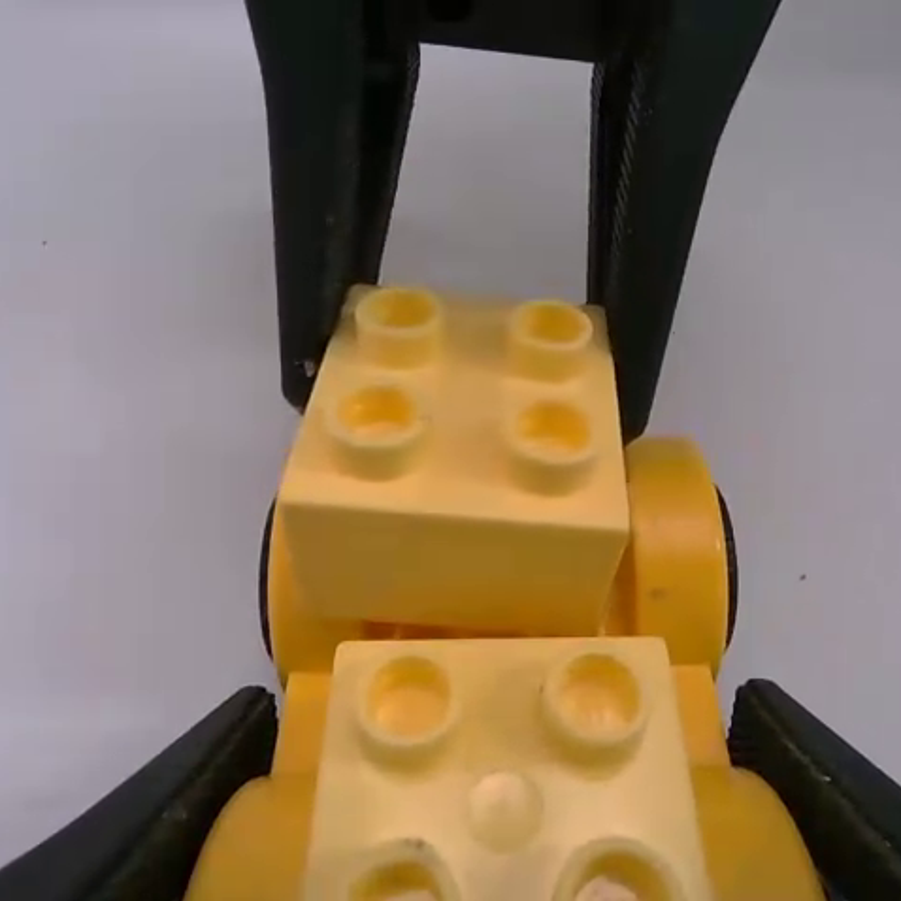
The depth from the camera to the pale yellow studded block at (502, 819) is 2 inches.
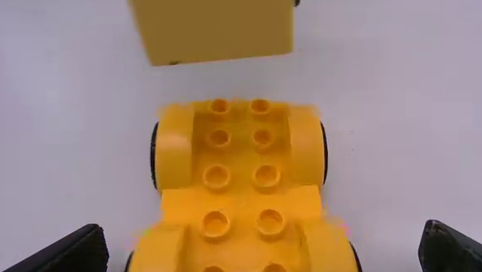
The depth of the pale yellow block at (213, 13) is 3 inches.
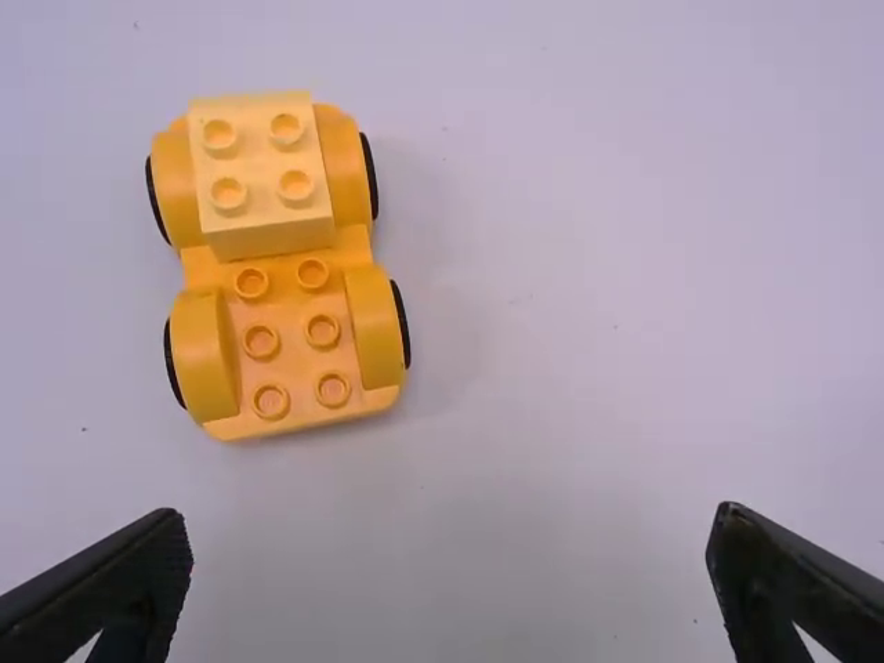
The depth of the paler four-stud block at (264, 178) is 5 inches.
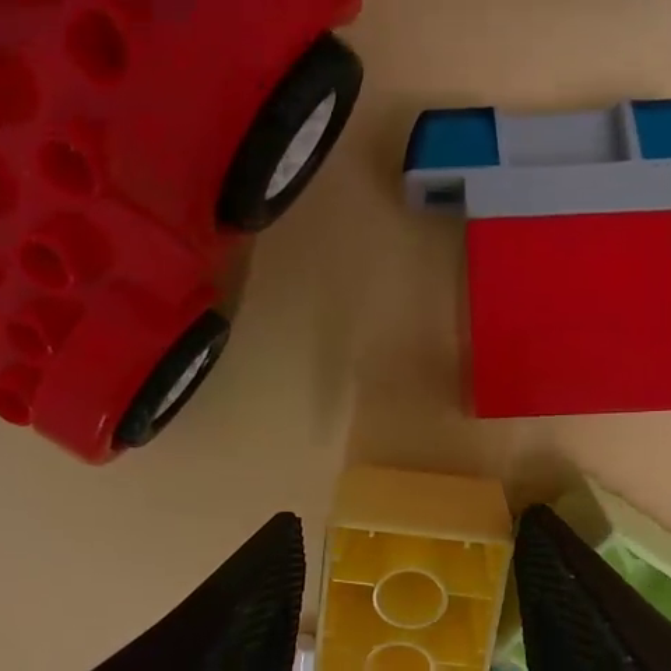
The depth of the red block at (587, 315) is 3 inches.
